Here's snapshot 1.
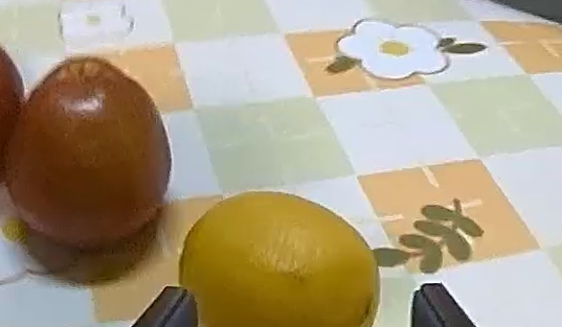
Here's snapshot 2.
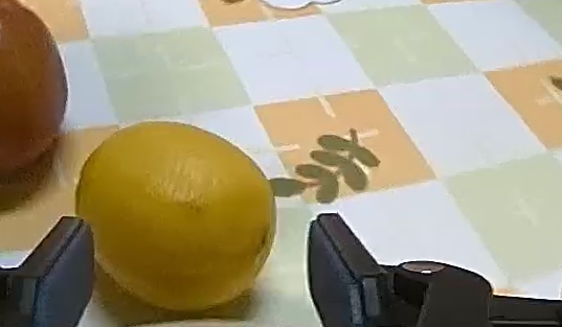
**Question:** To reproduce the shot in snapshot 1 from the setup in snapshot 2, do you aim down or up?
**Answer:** Up

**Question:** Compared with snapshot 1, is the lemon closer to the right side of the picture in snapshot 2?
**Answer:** No

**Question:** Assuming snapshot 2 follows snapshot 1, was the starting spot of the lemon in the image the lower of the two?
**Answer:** Yes

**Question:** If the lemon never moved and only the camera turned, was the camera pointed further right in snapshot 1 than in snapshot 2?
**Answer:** No

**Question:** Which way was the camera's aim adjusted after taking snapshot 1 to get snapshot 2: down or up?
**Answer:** Down

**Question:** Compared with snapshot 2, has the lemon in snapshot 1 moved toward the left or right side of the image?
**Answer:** Right

